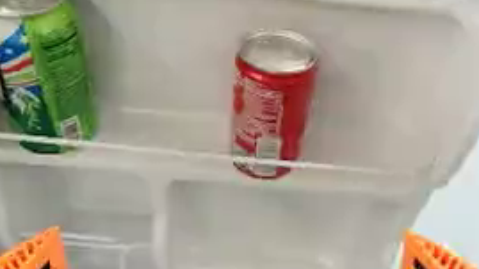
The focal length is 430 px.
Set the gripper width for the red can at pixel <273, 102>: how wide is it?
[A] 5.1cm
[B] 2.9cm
A
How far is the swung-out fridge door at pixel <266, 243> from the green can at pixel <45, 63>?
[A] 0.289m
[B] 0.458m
A
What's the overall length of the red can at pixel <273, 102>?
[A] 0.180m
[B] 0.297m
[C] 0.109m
C
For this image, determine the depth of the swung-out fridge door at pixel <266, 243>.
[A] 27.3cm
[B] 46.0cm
B
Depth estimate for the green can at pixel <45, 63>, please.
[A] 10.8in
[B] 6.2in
A
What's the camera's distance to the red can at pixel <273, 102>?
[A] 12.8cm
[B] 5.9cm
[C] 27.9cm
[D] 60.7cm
C
